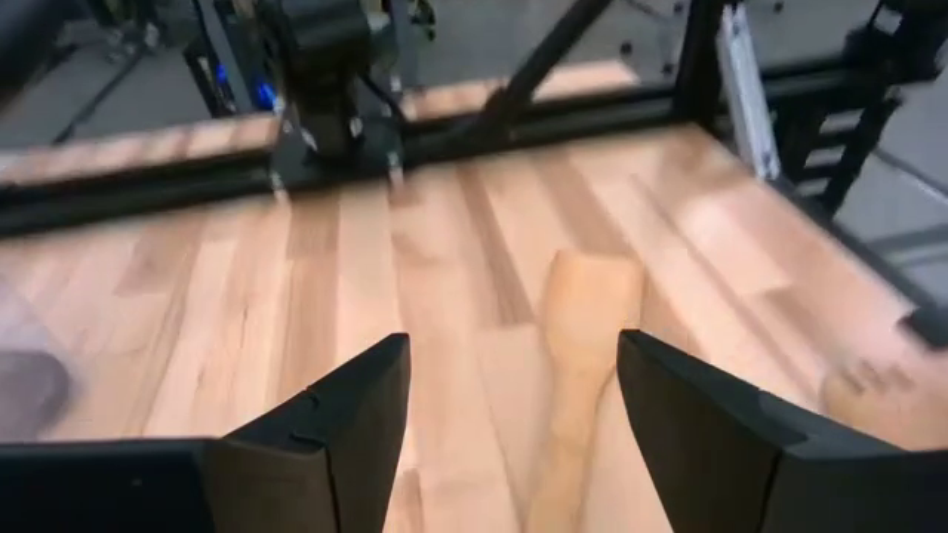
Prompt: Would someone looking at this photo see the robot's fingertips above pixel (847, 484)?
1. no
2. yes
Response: 2

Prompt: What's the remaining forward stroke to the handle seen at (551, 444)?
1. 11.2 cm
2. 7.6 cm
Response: 1

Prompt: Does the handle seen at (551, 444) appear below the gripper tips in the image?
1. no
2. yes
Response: 2

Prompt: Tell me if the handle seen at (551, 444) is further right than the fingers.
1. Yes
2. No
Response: 1

